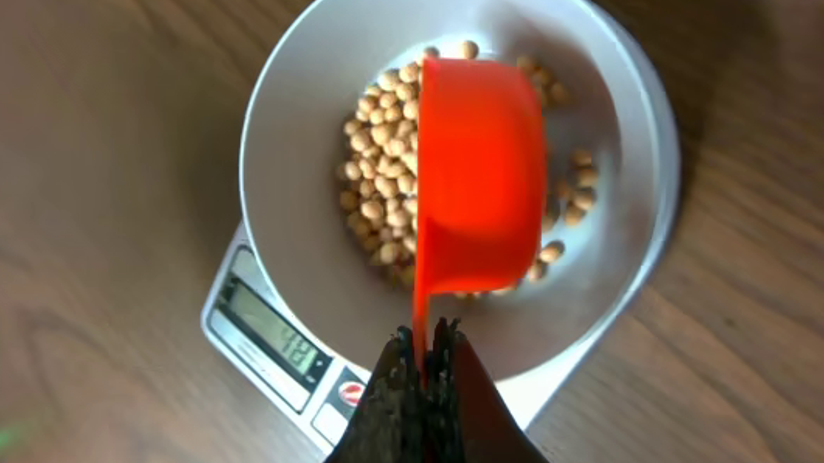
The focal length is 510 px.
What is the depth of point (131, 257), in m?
0.294
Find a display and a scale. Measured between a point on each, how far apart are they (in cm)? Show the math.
Display: pixel (247, 305), depth ~ 24.1 cm
Scale: pixel (309, 381), depth ~ 23.2 cm
Offset in the image plane ~ 4.6 cm
Depth offset = 24.1 - 23.2 = 0.9 cm
Straight-line distance = sqrt(offset in the image plane**2 + depth offset**2) = sqrt(4.6**2 + 0.9**2) = 4.7 cm
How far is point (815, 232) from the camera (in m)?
0.174
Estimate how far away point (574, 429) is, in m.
0.207
